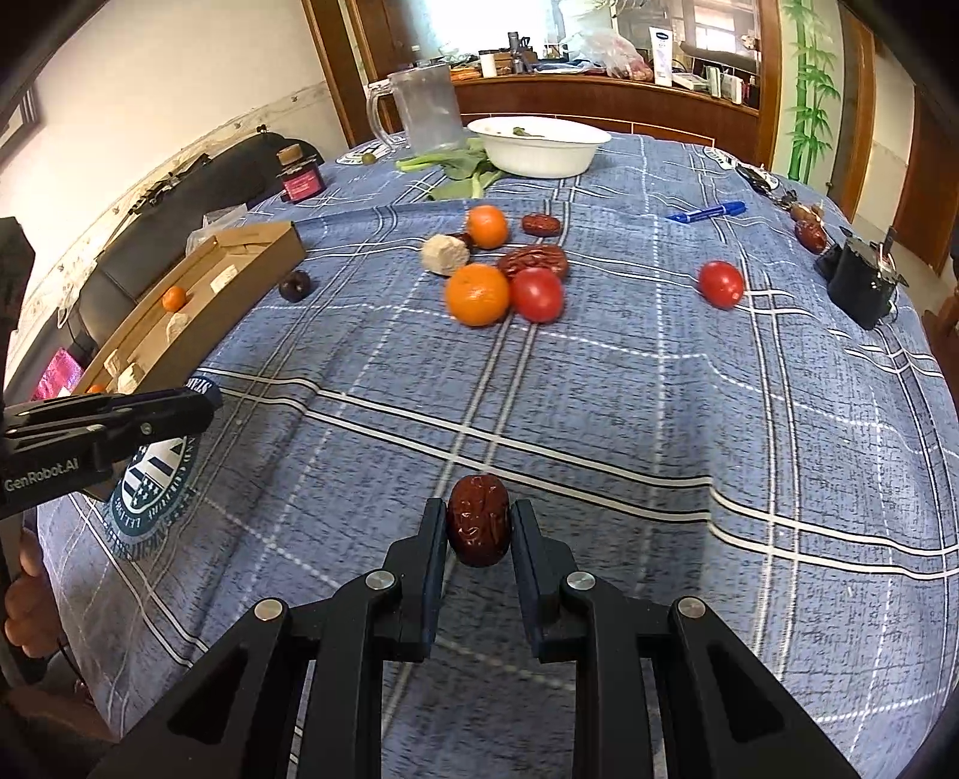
**Question:** If the image were mistakenly rotated a full 360 degrees, which side of centre would the small orange located at (x=174, y=298) land on, right or left?
**Answer:** Left

**Question:** In a photo editor, should I drag the orange fruit located at (x=478, y=290) right or left to bring it horizontally closer to the small orange located at (x=174, y=298)?
**Answer:** Left

**Question:** Which statement about distance from the camera is false: the small orange located at (x=174, y=298) is nearer or the orange fruit located at (x=478, y=290) is nearer?
**Answer:** The small orange is nearer

